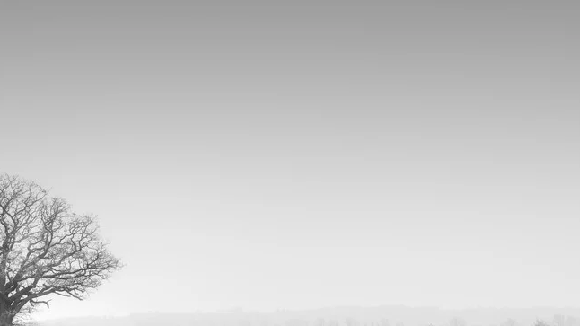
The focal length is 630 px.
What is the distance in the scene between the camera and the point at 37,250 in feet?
135

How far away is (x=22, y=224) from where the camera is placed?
4121 cm

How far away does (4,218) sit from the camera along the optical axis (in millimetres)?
40867

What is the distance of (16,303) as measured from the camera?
40.9 meters

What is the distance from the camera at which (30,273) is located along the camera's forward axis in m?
40.5

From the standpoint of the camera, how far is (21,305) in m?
41.0

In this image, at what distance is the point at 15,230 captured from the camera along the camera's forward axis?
134 ft
